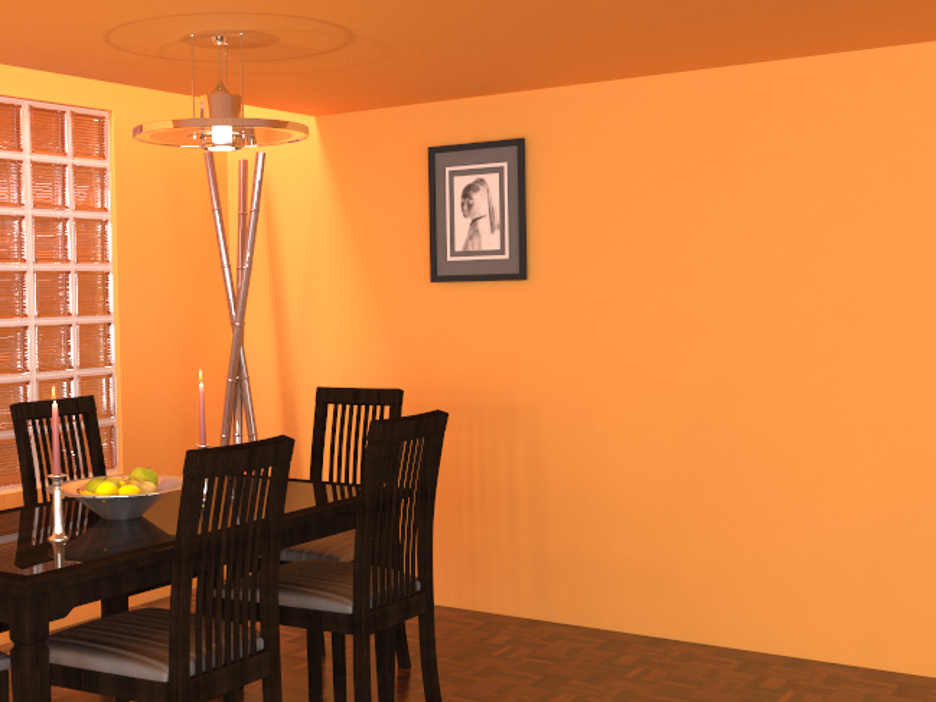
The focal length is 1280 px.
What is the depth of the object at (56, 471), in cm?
265.7
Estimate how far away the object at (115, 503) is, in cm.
292.2
